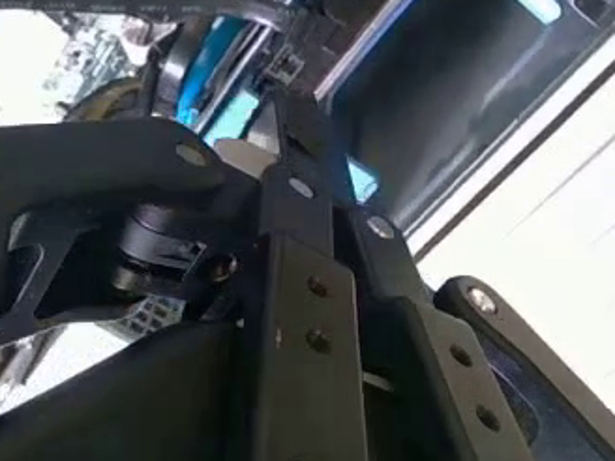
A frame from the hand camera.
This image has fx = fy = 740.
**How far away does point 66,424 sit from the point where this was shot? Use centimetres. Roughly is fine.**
Approximately 7 cm

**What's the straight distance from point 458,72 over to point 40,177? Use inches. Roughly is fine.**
Approximately 8 in

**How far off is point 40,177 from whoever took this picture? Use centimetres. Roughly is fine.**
Approximately 9 cm

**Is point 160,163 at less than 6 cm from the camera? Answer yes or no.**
No

